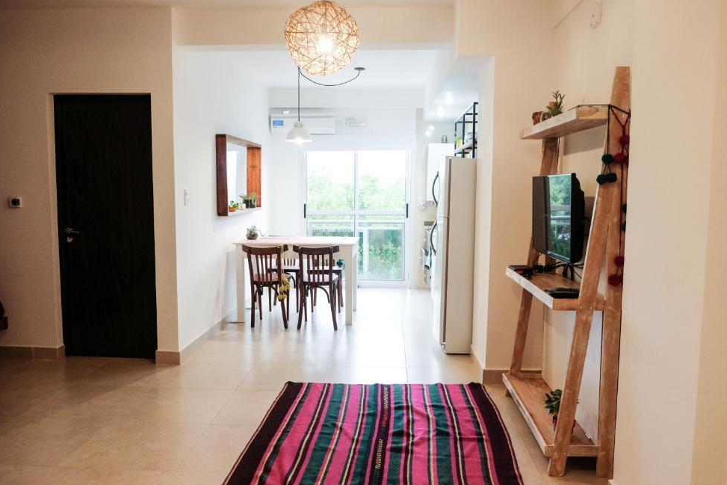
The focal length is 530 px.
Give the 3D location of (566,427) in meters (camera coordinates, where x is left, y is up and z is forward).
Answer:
(-0.95, -0.87, 2.50)

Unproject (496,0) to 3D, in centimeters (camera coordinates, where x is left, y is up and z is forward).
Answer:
(-87, 159, 348)

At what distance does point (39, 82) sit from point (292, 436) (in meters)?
3.25

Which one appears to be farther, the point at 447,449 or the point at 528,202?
the point at 528,202

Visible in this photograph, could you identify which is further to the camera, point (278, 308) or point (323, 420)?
point (278, 308)

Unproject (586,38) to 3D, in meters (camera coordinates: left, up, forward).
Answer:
(-1.23, 1.12, 2.93)

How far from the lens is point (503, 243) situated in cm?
361

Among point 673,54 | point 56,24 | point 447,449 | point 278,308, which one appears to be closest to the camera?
point 673,54

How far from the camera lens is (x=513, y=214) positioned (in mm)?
3580

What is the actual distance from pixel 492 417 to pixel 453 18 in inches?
108

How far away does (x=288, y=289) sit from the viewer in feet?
17.2

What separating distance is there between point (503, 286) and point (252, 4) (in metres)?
2.69

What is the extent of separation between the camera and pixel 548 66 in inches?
138

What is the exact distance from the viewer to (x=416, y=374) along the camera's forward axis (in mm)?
3894

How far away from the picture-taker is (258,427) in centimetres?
301

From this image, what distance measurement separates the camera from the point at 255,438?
2.86 meters

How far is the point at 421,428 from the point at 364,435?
0.33 m

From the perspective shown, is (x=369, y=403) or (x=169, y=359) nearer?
(x=369, y=403)

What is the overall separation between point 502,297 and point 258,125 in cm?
420

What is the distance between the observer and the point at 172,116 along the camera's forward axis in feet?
12.8

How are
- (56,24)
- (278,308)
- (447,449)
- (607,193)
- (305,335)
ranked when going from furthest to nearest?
1. (278,308)
2. (305,335)
3. (56,24)
4. (447,449)
5. (607,193)

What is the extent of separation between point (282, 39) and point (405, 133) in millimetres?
3653

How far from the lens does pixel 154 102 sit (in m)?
3.91
